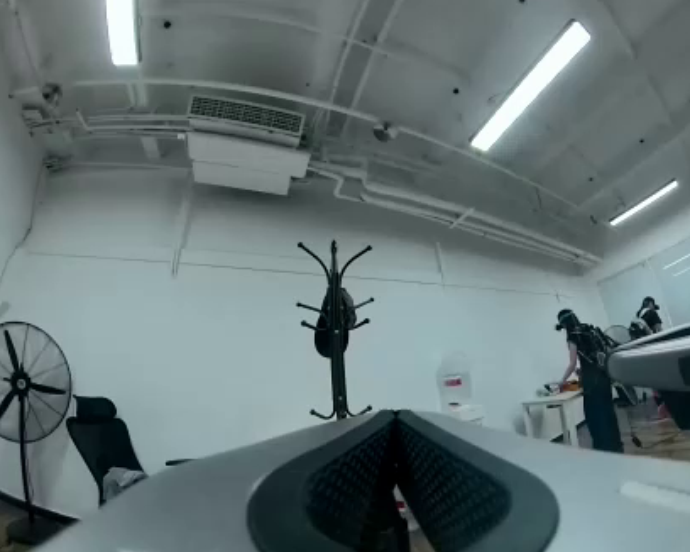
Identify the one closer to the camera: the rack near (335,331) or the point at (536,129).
the rack near (335,331)

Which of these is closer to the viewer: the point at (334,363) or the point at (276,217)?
the point at (334,363)

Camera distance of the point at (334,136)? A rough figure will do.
7 feet

